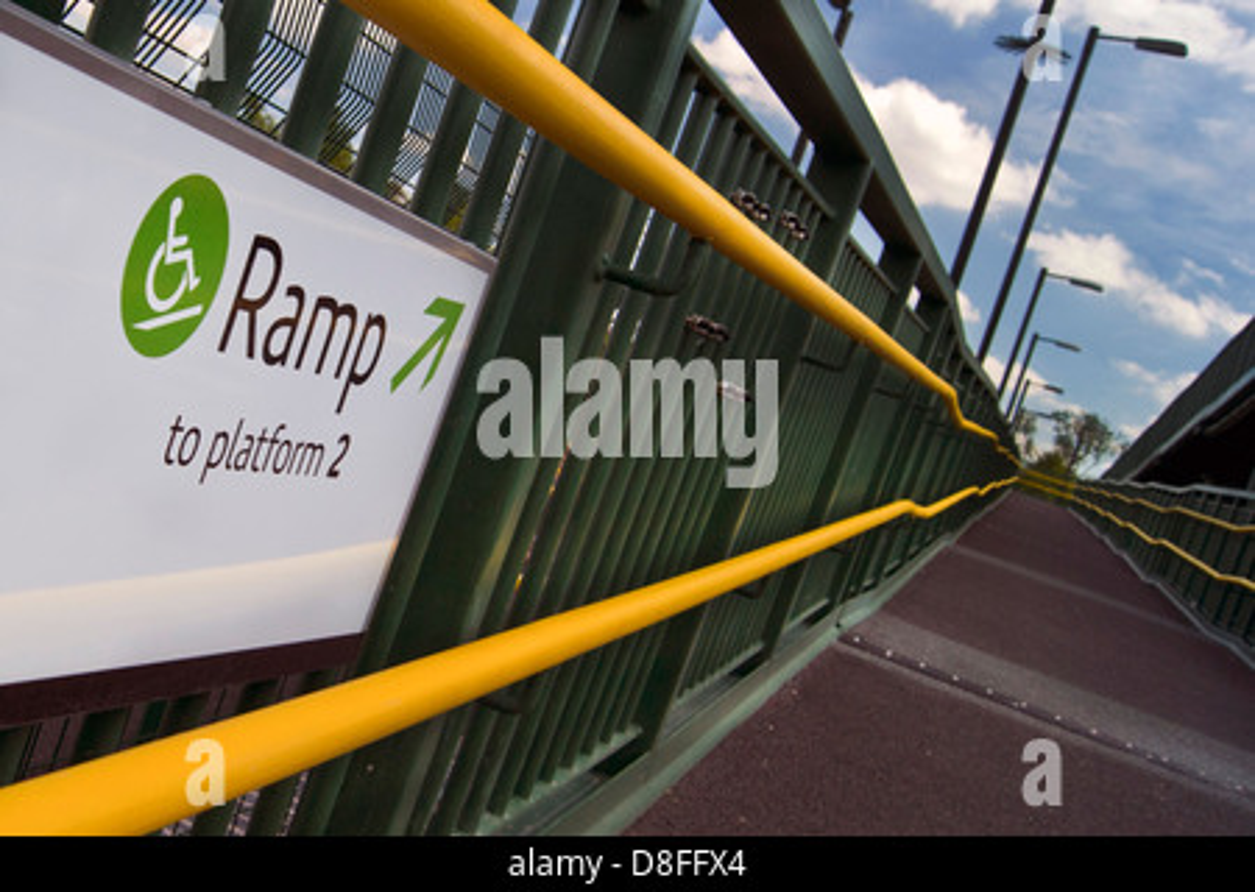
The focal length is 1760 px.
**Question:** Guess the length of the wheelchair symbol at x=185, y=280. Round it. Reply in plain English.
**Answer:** At its longest, the wheelchair symbol at x=185, y=280 measures roughly 0.1 m.

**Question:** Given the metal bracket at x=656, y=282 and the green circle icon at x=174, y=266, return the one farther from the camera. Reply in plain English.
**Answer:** Of the metal bracket at x=656, y=282 and the green circle icon at x=174, y=266, the more distant from the viewpoint is the metal bracket.

